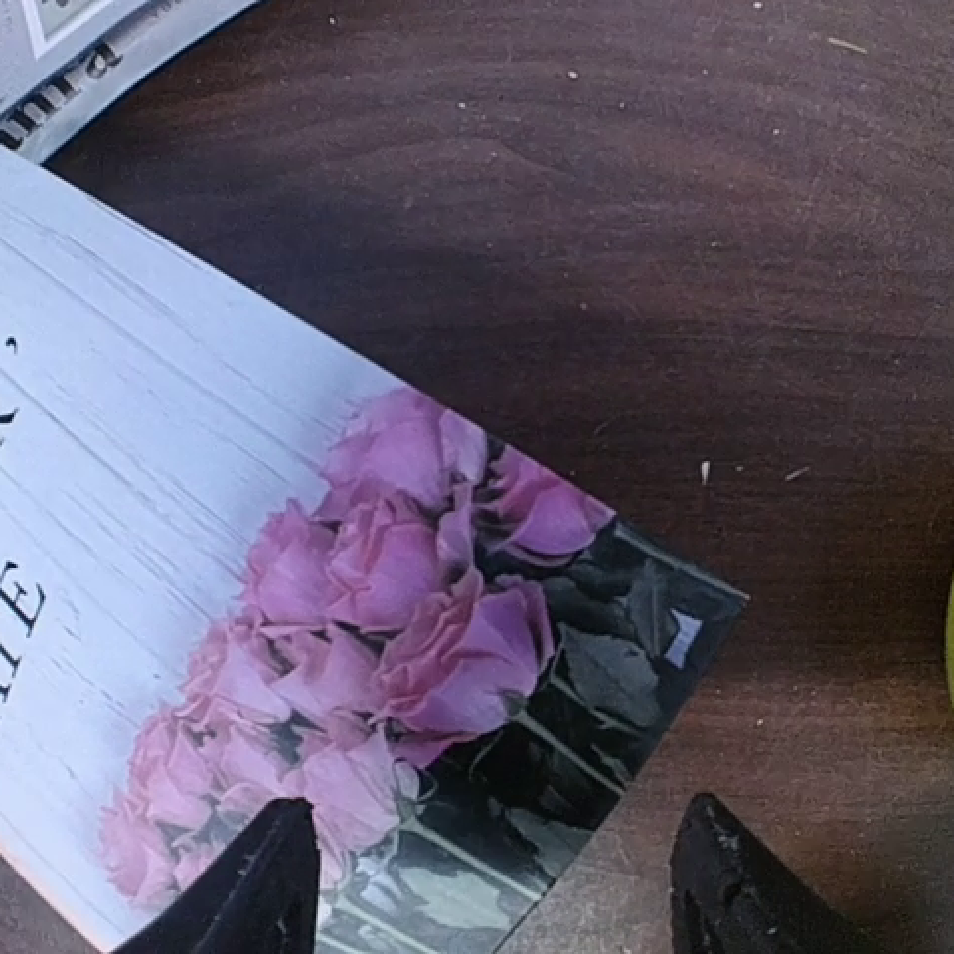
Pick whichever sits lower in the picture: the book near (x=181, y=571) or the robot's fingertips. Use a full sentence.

The robot's fingertips are lower in the picture.

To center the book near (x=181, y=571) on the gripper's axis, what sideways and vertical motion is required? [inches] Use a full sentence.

Getting the TCP in line with the book near (x=181, y=571) takes 2.3 inches to the left and 0.8 inches up.

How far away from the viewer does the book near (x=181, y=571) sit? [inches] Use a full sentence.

Along the camera's viewing axis, the book near (x=181, y=571) is 4.7 inches out.

